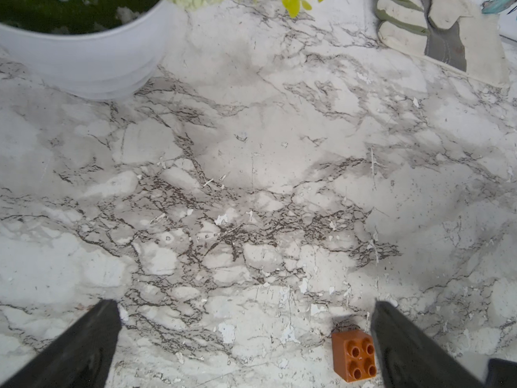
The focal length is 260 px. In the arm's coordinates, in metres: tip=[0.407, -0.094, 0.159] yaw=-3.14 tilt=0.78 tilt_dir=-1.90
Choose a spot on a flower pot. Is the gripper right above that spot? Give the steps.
Flower pot: pixel (101, 65)
Spot straight below the gripper: (190, 267)
Error right in the image ≈ -0.068 m
Error up in the image ≈ 0.115 m
Image right, in the arm's axes = (cos(yaw), sin(yaw)) = (cos(-3.14), sin(-3.14)) = (-1.000, -0.002)
Image up, in the arm's axes = (-sin(yaw), cos(yaw)) = (0.002, -1.000)
Move = error right × image right + error up × image up = -0.068 × (-1.000, -0.002) + 0.115 × (0.002, -1.000) = (0.068, -0.115) m
New position = tip + move = (0.407, -0.094) + (0.068, -0.115) = (0.475, -0.209) m
Length of the move = √(0.068² + (-0.115)²) = 0.134 m
Lined up (within 0.02 m)? 0.134 ≥ 0.02, so no
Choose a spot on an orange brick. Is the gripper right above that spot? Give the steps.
Orange brick: pixel (352, 346)
Spot straight below the gripper: (190, 267)
Error right in the image ≈ 0.146 m
Error up in the image ≈ -0.065 m
Image right, in the arm's axes = (cos(yaw), sin(yaw)) = (cos(-3.14), sin(-3.14)) = (-1.000, -0.002)
Image up, in the arm's axes = (-sin(yaw), cos(yaw)) = (0.002, -1.000)
Move = error right × image right + error up × image up = 0.146 × (-1.000, -0.002) + (-0.065) × (0.002, -1.000) = (-0.146, 0.065) m
New position = tip + move = (0.407, -0.094) + (-0.146, 0.065) = (0.261, -0.029) m
Length of the move = √((-0.146)² + 0.065²) = 0.160 m
Lined up (within 0.02 m)? 0.160 ≥ 0.02, so no
